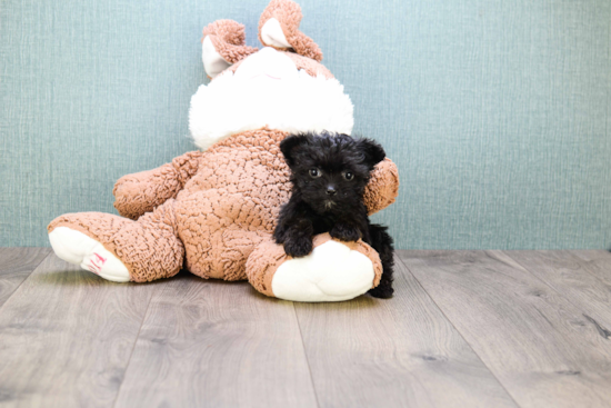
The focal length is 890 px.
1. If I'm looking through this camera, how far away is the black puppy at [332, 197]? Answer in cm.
106.1 centimetres
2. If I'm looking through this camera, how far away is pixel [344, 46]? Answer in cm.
136.8 centimetres
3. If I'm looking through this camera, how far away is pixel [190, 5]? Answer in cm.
134.0 centimetres
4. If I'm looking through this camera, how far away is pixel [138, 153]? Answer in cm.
135.9 centimetres
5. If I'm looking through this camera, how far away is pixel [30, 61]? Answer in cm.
132.9 centimetres
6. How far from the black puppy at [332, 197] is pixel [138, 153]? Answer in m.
0.421 metres
